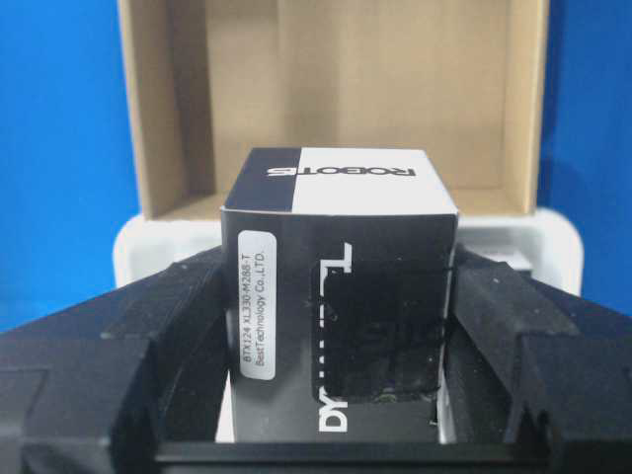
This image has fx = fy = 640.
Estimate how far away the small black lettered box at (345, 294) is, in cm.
13.2
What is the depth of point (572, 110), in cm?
39.5
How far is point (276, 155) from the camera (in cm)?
16.9
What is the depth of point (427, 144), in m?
0.410
